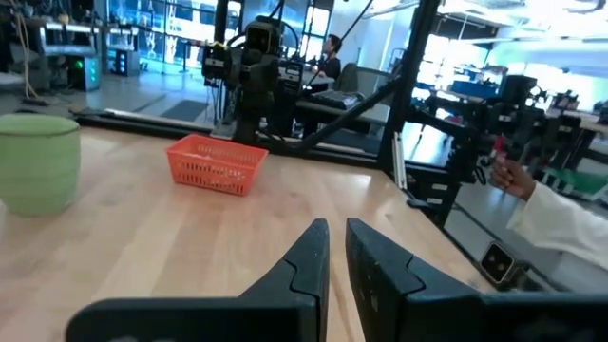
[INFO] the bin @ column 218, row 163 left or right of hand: left
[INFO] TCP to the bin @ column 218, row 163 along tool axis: 36.0 cm
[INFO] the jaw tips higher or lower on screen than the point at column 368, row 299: higher
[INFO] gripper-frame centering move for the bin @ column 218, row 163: 15.0 cm left, 9.3 cm down
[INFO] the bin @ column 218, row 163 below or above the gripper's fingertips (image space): above
